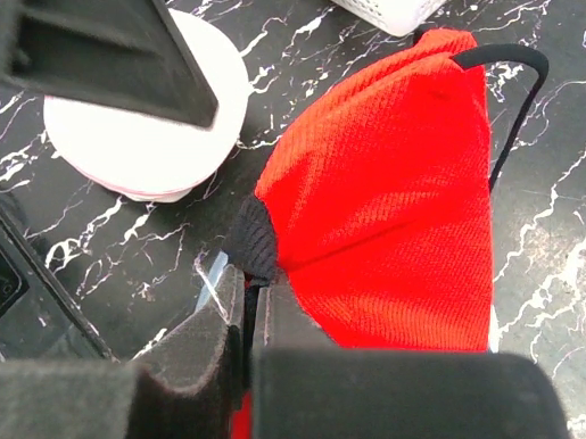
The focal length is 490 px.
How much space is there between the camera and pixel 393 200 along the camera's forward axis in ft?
0.461

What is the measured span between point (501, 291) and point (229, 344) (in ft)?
1.010

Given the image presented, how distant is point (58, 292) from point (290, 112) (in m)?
0.264

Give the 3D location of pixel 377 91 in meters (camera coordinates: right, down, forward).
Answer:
(0.023, -0.035, 0.134)

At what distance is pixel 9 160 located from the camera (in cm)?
51.0

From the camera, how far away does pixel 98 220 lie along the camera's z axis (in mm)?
452

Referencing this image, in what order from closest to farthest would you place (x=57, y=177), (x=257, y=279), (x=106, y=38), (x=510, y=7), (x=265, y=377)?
(x=265, y=377) → (x=257, y=279) → (x=106, y=38) → (x=510, y=7) → (x=57, y=177)

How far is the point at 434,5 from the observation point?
1.468 feet

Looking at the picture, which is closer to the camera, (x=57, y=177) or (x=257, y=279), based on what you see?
(x=257, y=279)

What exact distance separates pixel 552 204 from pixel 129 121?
0.320 m

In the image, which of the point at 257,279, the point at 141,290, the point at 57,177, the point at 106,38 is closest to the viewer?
the point at 257,279

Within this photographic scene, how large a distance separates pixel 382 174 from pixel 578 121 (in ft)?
1.078

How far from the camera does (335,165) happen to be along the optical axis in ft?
0.434

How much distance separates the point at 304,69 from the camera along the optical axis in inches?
18.65

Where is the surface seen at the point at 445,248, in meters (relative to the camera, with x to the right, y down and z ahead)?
(0.046, 0.009, 0.150)

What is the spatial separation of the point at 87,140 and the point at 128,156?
0.032 m

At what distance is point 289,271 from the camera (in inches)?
5.32

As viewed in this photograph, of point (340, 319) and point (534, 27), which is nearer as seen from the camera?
point (340, 319)

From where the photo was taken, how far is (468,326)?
15.3 cm

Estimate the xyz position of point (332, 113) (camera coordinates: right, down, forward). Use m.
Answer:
(0.011, -0.029, 0.136)

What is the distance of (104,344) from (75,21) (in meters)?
0.307

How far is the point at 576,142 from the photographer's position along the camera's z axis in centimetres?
38.3

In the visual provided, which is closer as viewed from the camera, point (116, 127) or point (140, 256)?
point (116, 127)
